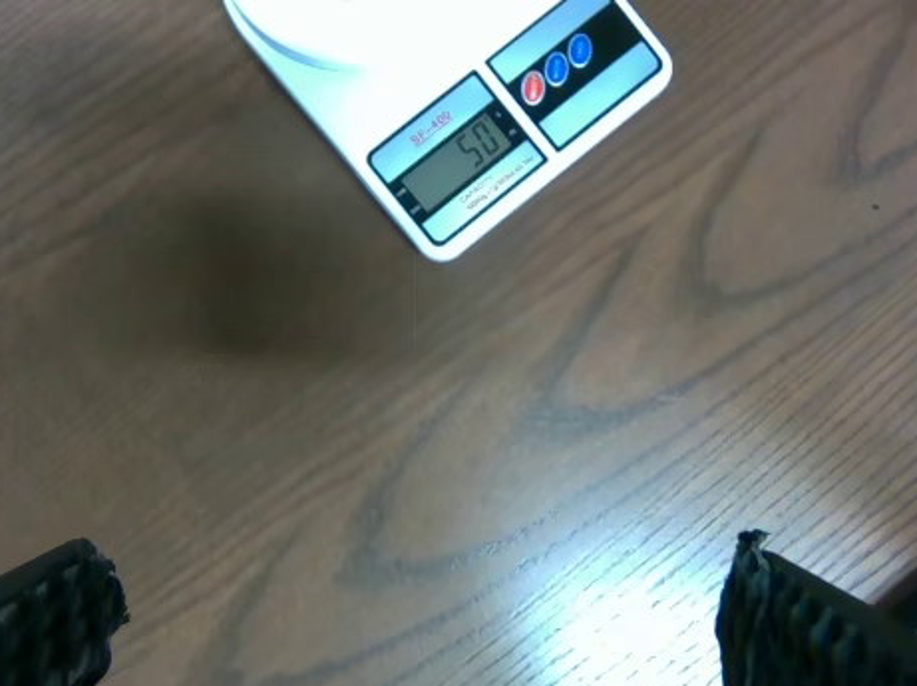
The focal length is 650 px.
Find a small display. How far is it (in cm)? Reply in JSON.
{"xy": [478, 146], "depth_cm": 30.5}
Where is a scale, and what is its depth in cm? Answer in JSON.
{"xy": [464, 92], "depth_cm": 30.4}
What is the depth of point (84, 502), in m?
0.315
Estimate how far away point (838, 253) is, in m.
0.309
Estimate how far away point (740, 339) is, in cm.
30.7
